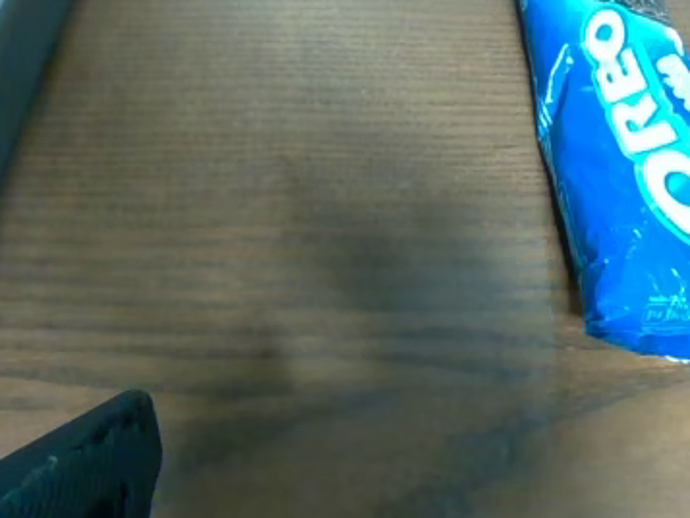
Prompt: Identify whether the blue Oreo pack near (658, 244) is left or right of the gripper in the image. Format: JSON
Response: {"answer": "right"}

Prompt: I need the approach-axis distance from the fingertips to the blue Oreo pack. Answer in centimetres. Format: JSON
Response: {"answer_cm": 8.1}

